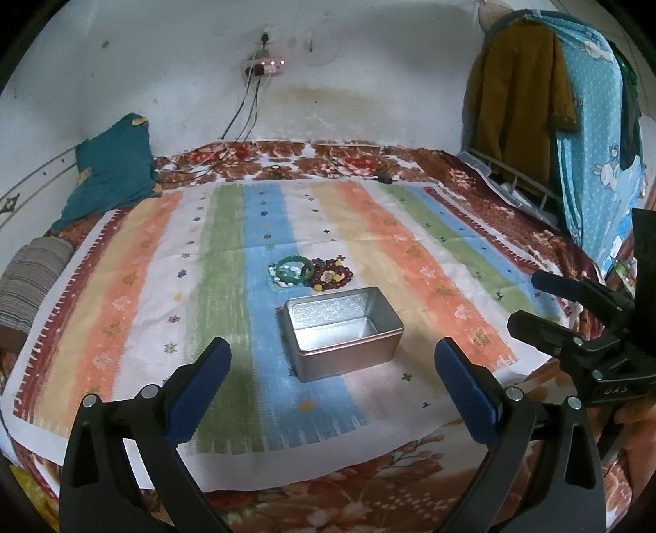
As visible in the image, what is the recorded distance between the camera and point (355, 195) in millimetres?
822

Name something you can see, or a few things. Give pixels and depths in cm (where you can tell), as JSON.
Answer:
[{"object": "green bangle", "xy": [293, 269]}, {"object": "wall socket", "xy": [265, 68], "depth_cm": 75.7}, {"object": "teal cloth", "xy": [111, 172]}, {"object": "striped pillow", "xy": [29, 279]}, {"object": "striped cloth", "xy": [230, 287], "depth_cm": 42.6}, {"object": "rack", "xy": [533, 103]}]

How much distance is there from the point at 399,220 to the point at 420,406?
1.818 feet

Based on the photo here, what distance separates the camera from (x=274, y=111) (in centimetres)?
94.6

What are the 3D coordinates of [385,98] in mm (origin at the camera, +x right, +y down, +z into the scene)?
(262, -850, 1019)

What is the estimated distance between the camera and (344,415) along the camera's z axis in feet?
0.865

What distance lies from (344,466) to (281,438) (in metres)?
0.076

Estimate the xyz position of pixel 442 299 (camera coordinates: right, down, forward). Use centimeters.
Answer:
(21.8, 5.9, 46.7)

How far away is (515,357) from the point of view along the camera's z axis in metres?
0.346

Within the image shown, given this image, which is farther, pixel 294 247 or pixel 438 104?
pixel 438 104

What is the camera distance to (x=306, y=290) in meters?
0.453

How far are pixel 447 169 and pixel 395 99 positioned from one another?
1.473ft

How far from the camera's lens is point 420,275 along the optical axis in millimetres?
524

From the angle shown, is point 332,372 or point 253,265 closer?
point 332,372

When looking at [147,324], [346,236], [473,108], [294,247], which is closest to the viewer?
[147,324]

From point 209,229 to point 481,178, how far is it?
50.48 inches

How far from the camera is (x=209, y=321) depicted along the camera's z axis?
14.16 inches

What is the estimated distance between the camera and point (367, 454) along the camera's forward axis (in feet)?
0.692
